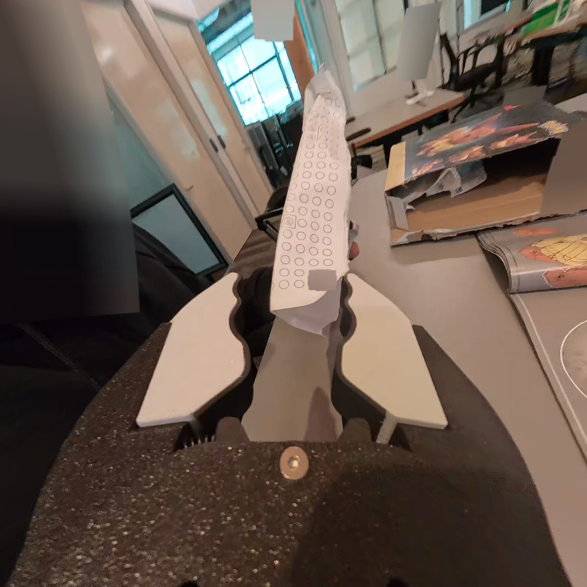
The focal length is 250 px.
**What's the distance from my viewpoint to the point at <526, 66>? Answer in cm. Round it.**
364 cm

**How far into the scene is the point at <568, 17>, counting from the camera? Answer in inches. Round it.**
85 in

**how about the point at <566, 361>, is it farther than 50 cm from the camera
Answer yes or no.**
no

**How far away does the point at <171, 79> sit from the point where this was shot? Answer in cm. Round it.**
262 cm

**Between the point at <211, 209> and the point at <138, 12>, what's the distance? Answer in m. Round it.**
1.80 m

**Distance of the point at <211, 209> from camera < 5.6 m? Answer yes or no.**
yes

